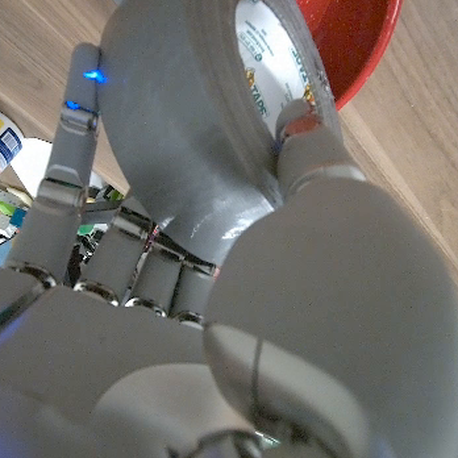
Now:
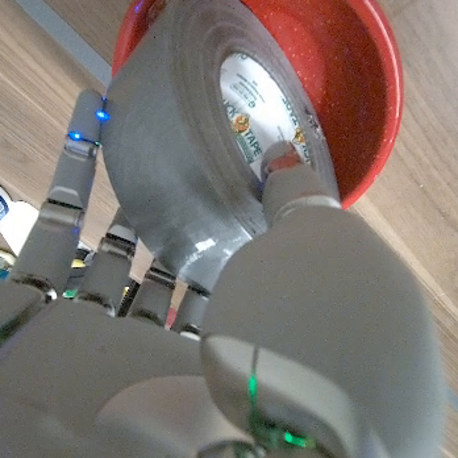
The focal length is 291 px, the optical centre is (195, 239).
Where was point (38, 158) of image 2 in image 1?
[53, 84]
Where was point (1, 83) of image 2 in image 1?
[16, 2]
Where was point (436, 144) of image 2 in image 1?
[428, 60]
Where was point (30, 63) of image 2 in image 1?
out of view
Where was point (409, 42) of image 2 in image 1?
out of view
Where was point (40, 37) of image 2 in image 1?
out of view
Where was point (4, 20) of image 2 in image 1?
out of view
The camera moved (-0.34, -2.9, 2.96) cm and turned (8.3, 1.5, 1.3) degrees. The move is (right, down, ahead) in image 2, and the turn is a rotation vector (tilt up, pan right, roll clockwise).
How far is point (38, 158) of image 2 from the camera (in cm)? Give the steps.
Match in image 1: (53, 84)
Lens distortion: small, but non-square pixels can throw off triangulation
Depth by eye ≈ 31.0 cm
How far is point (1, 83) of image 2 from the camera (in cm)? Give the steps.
Match in image 1: (16, 2)
Lens distortion: small, but non-square pixels can throw off triangulation
Depth by eye ≈ 25.7 cm
